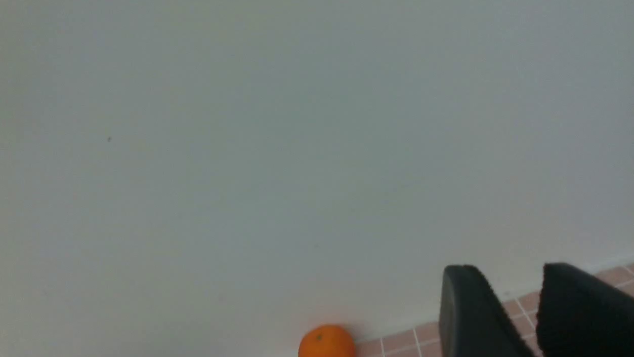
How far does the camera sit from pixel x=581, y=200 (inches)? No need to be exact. It's roughly 23 in from the lens.
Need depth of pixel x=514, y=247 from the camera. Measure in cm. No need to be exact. Somewhere near 60 cm.
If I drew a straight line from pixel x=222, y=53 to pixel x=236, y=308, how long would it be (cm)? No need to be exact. They're about 35 cm apart.
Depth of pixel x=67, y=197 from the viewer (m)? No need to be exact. Its depth is about 0.59 m.
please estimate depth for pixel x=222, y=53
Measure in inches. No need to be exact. Approximately 21 in.
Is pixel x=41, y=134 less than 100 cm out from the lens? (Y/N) Y
